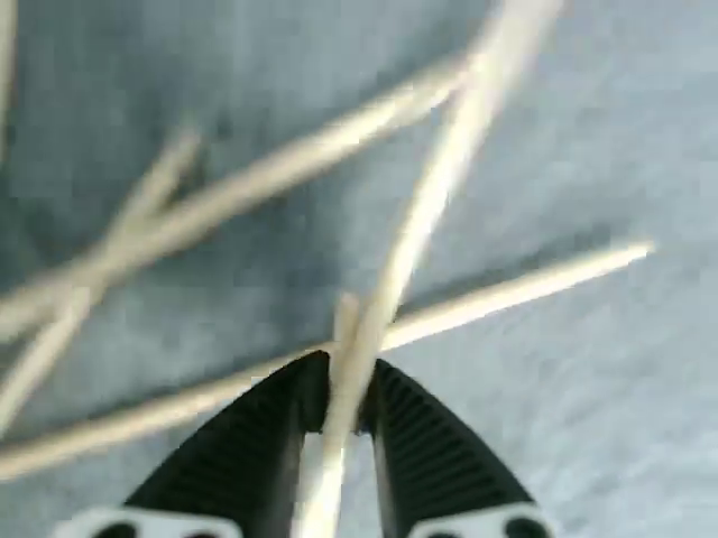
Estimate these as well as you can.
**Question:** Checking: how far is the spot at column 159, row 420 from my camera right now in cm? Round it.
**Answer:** approx. 14 cm

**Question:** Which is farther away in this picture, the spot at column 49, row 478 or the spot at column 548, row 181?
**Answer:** the spot at column 49, row 478

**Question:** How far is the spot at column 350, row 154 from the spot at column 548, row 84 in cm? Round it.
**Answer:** approx. 5 cm

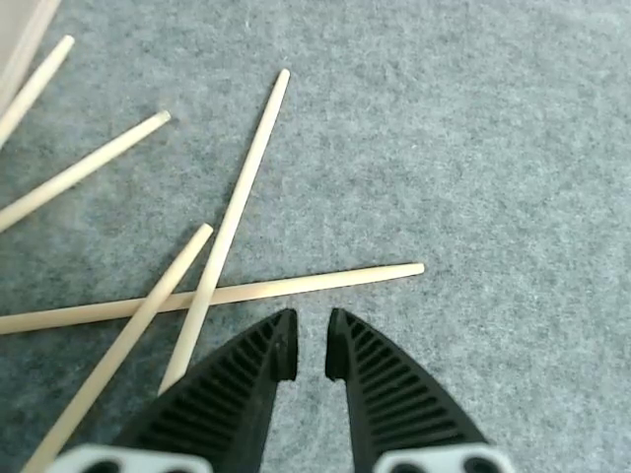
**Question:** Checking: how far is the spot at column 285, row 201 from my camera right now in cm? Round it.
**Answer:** approx. 18 cm

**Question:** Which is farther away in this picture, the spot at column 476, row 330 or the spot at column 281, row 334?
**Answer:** the spot at column 476, row 330

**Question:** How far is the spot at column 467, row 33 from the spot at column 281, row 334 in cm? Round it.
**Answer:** approx. 22 cm

